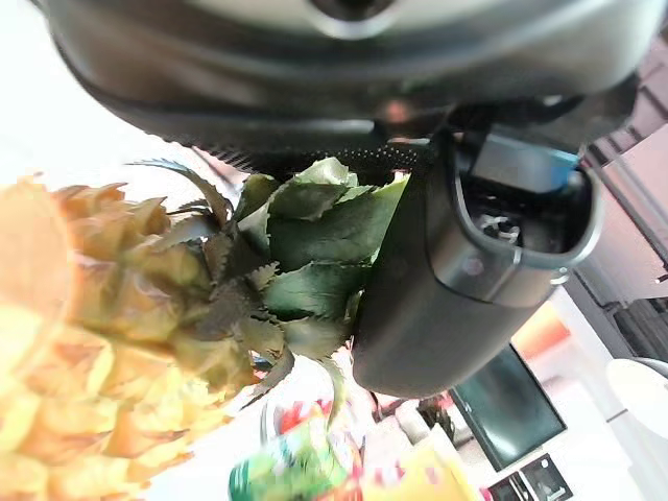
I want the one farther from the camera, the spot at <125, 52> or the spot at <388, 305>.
the spot at <388, 305>

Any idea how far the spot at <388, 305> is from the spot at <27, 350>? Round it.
around 0.07 meters

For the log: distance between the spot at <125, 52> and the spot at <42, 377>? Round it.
around 0.06 meters

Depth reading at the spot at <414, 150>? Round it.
around 0.06 meters

